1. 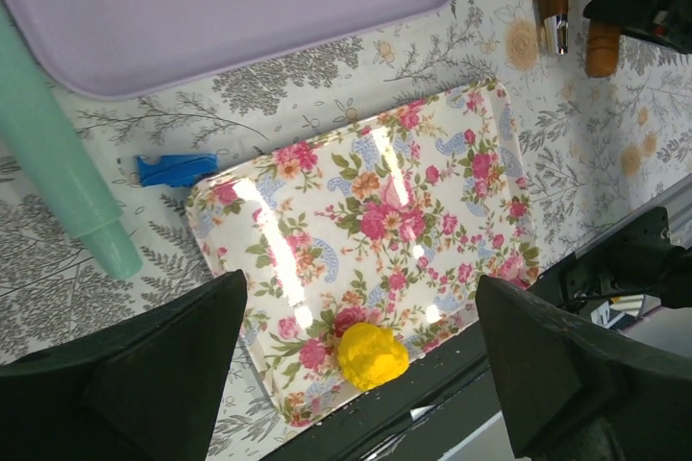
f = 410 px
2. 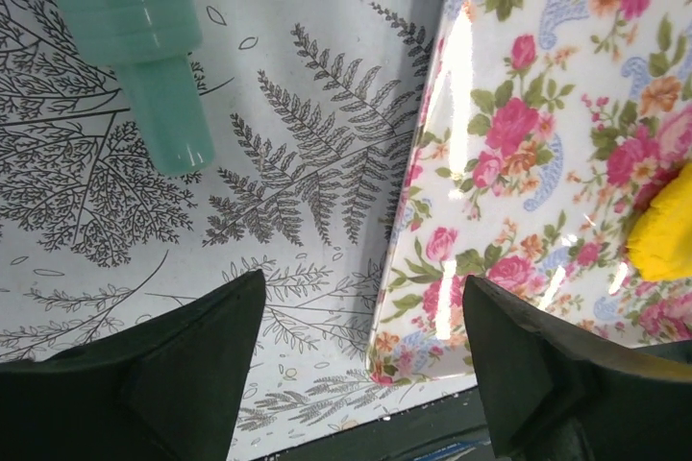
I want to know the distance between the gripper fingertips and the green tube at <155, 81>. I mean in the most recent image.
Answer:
~9.0 centimetres
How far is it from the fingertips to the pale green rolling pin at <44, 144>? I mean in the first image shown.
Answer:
~19.9 centimetres
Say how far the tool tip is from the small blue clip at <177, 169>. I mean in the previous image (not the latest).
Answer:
~16.8 centimetres
